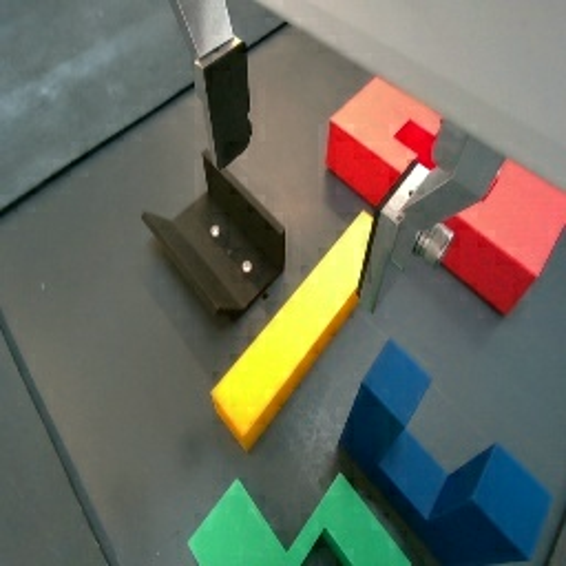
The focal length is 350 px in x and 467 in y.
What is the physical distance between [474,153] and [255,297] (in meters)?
0.266

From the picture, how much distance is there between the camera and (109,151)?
442 millimetres

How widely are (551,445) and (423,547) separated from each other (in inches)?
5.20

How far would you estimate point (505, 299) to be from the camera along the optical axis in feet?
1.065

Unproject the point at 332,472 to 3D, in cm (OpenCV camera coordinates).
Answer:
(4.5, 11.4, 27.7)

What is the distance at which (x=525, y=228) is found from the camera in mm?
313

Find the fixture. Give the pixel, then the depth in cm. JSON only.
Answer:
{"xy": [222, 244], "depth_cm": 36.9}

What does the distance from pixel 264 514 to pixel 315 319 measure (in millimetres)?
121

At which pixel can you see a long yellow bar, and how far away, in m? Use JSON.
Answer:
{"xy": [299, 332], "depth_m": 0.288}

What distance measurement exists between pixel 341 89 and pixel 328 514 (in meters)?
0.424

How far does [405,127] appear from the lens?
386 mm

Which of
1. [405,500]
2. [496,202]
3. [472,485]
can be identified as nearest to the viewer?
[472,485]

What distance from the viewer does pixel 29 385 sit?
0.308 meters

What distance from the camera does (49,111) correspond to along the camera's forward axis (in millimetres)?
411

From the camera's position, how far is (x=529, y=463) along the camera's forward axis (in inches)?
10.97

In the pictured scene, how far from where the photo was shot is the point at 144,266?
1.192 ft

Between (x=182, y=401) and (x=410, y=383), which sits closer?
(x=410, y=383)

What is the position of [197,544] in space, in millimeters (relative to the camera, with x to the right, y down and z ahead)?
(-53, 132, 229)

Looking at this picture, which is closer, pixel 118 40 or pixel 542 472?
pixel 542 472
